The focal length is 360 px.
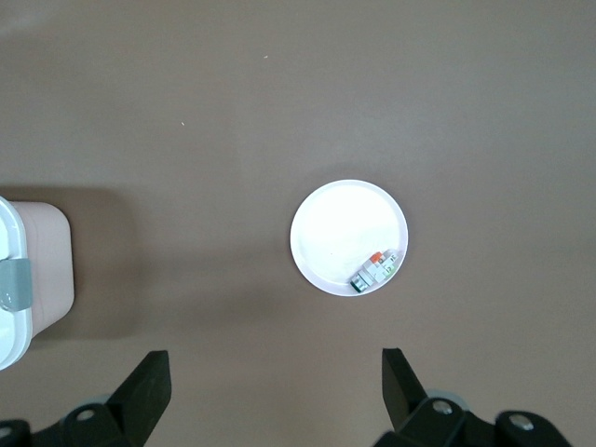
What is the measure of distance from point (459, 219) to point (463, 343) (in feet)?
0.68

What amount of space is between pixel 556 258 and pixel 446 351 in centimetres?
23.3

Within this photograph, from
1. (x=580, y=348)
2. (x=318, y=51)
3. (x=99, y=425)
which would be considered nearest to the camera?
(x=99, y=425)

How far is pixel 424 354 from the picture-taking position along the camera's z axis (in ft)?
1.96

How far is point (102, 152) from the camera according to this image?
1.894ft

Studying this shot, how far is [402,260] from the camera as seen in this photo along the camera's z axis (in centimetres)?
56.4

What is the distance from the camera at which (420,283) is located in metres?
0.59

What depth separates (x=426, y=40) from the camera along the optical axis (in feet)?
1.80

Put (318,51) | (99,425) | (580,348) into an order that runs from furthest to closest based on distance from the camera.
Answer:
(580,348)
(318,51)
(99,425)

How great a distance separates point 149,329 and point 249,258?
21.0 centimetres

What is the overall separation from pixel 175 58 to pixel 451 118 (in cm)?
44.1

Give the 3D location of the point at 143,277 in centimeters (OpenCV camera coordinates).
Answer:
(-26.0, 8.7, 59.7)

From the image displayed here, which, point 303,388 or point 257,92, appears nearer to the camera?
point 257,92

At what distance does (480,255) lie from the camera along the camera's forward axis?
1.901 ft

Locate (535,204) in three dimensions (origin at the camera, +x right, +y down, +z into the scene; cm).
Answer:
(37.4, -3.3, 56.9)

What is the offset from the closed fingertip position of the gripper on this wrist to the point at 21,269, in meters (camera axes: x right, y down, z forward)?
(-0.334, -0.004, 0.278)

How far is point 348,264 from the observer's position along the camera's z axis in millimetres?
584

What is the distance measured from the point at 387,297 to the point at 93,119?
55.5 centimetres

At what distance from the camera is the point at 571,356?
0.59m

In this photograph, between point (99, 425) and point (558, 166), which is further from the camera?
point (558, 166)

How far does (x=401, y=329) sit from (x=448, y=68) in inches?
16.56

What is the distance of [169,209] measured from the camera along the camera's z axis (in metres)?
0.58

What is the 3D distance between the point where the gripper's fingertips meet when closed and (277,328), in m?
0.45

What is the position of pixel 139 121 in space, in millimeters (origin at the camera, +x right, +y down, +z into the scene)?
(-256, -165, 571)

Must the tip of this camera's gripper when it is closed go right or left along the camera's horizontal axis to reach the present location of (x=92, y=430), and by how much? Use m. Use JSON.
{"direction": "left", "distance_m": 0.045}

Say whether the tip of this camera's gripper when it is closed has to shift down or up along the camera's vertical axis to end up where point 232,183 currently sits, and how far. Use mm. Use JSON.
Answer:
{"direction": "up", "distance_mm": 125}

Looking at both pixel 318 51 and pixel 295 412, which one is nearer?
pixel 318 51
